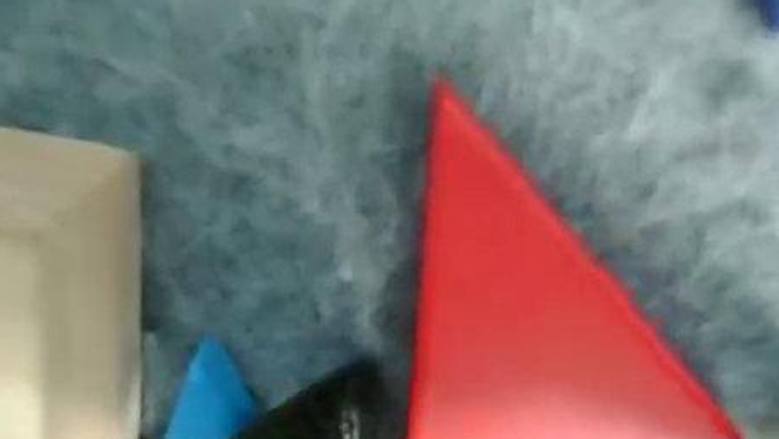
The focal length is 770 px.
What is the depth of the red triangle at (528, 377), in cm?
10.6
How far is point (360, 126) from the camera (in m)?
0.099
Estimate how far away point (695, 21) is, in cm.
9.3
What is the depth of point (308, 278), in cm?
10.8
